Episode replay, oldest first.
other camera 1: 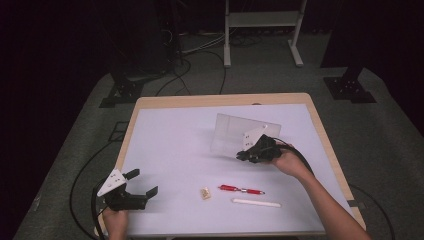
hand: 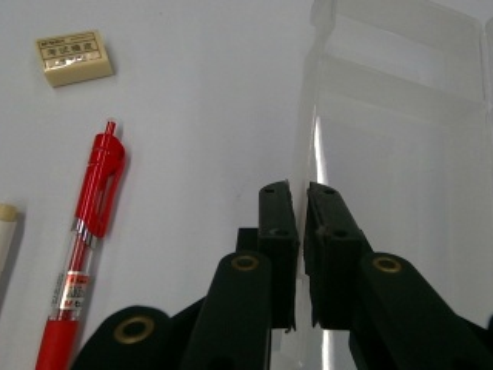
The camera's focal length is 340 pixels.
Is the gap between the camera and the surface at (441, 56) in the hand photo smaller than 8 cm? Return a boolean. False
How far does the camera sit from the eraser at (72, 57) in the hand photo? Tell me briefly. Somewhere near 17.6 cm.
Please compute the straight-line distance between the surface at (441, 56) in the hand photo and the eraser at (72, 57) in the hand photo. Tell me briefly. About 17.8 cm.
